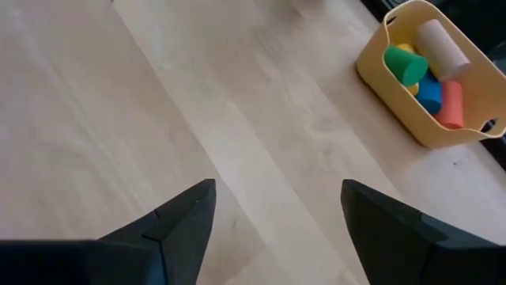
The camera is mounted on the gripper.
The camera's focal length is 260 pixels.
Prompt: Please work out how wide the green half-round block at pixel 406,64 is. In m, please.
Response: 0.027 m.

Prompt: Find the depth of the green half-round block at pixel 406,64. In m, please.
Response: 0.241 m.

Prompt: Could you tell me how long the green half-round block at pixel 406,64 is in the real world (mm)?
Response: 41 mm.

